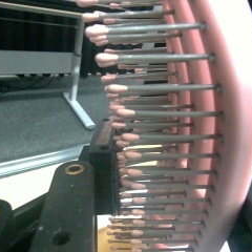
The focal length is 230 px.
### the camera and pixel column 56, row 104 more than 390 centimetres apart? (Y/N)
N.

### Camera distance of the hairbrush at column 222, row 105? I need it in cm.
Roughly 5.6 centimetres.

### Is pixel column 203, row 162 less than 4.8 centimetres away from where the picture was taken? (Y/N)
N.

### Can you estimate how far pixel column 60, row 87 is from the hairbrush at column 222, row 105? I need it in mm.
Somewhere around 2022 millimetres.

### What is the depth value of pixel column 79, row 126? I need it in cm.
Looks like 156.5 centimetres.

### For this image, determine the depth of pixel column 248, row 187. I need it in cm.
Approximately 6.2 centimetres.

